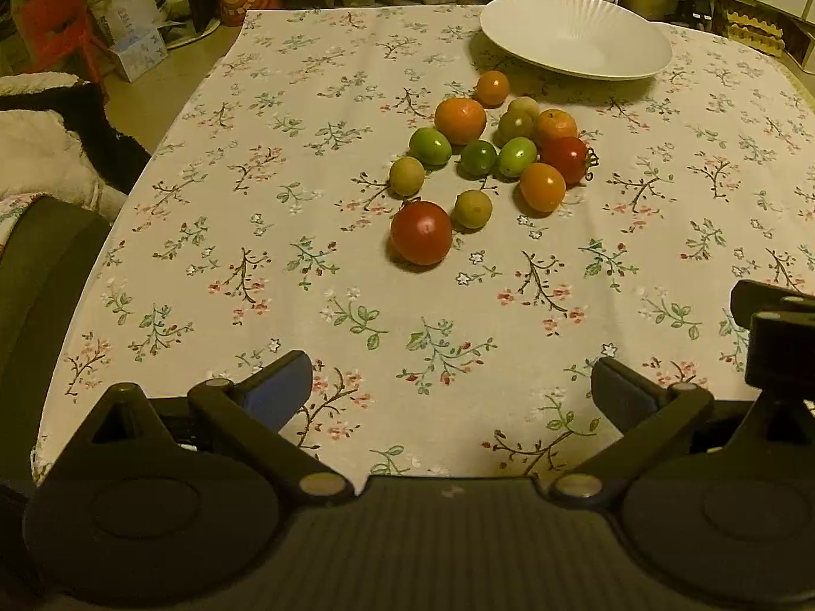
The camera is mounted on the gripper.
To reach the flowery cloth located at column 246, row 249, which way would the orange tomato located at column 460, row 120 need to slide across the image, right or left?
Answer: left
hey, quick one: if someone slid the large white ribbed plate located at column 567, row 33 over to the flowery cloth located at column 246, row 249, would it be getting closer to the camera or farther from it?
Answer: closer
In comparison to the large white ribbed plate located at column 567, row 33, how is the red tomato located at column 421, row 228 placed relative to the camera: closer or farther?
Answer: closer
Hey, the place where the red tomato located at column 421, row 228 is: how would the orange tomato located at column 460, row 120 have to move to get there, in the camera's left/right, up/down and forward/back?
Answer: 1.0 inches left, 3.4 inches down, 2.2 inches back
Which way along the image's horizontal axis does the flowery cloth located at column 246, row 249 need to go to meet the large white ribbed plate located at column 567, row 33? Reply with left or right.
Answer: right
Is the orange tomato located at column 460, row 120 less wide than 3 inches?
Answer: yes
